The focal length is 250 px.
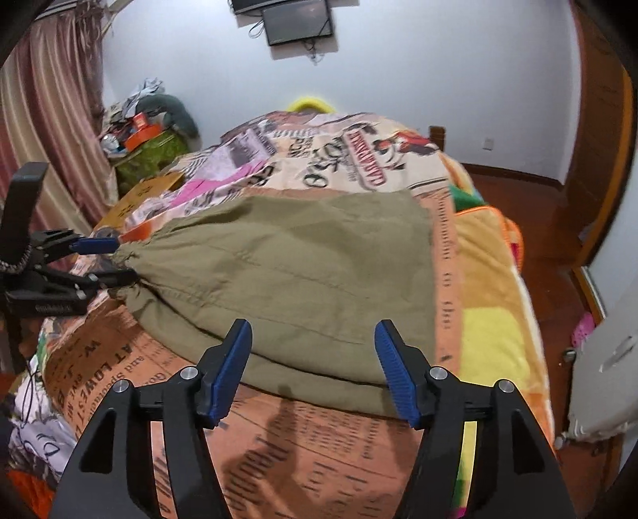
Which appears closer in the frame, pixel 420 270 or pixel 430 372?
pixel 430 372

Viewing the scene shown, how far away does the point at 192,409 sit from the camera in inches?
2.33

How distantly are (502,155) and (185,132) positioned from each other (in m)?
2.37

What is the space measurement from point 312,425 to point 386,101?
5.412 ft

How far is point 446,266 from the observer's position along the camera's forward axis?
11.04 inches

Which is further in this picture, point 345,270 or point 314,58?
point 314,58

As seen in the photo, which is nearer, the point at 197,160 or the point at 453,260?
the point at 453,260

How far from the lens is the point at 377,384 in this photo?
0.16 metres

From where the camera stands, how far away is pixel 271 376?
167 mm

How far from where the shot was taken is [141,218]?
0.51 meters

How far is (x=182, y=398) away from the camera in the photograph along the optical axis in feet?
0.20

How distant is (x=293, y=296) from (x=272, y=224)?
0.12m

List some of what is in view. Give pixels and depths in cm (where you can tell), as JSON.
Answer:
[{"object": "wall screen", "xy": [299, 20]}, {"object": "pants", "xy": [295, 275], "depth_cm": 25.0}, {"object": "blanket", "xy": [132, 371], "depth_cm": 14.3}]

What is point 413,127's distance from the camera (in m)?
1.34

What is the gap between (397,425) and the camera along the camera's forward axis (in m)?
0.15

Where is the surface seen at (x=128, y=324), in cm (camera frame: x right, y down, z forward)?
(-18.6, 6.0, 19.3)

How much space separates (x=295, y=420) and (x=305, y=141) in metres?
0.69

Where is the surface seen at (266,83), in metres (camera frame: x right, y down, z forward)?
(-0.295, -1.177, 1.257)
